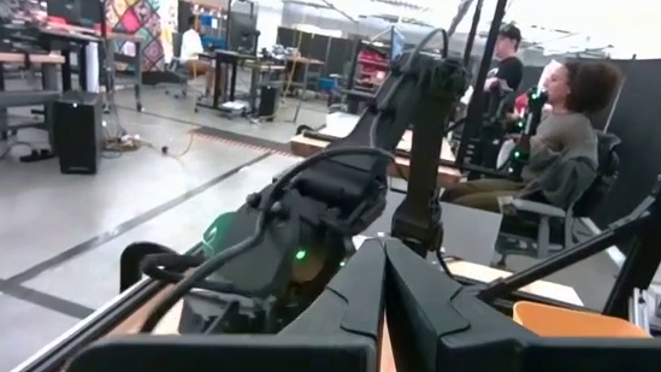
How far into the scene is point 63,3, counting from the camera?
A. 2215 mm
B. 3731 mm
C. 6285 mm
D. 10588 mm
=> B
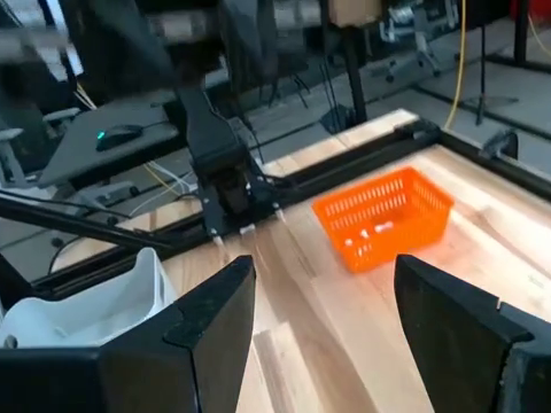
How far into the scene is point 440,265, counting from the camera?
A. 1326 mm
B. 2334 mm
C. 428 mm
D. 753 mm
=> C
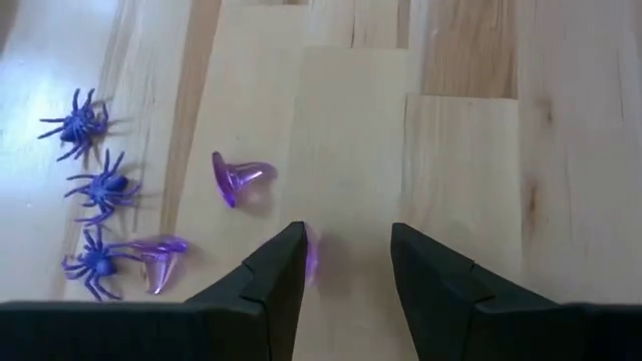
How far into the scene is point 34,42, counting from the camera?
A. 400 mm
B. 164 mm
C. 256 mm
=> B
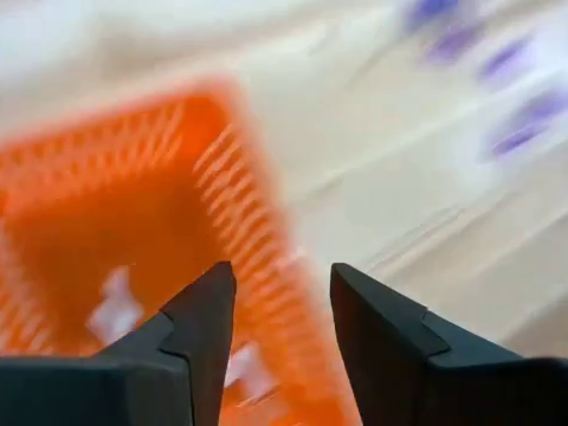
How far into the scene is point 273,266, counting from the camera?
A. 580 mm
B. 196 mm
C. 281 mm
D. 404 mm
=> B
